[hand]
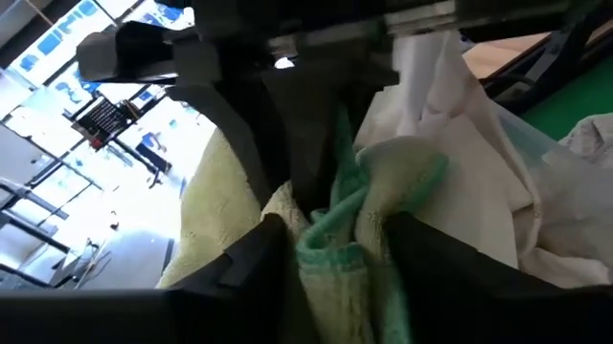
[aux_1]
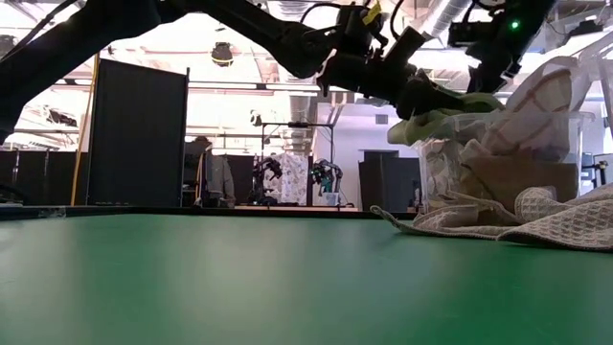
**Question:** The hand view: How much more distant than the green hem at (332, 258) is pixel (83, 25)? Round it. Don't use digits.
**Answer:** Three hundred forty-two centimetres.

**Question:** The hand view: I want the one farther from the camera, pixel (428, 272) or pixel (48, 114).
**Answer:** Pixel (48, 114).

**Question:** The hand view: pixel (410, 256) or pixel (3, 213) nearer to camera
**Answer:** Pixel (410, 256).

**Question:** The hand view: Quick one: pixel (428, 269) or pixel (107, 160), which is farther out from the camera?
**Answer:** Pixel (107, 160).

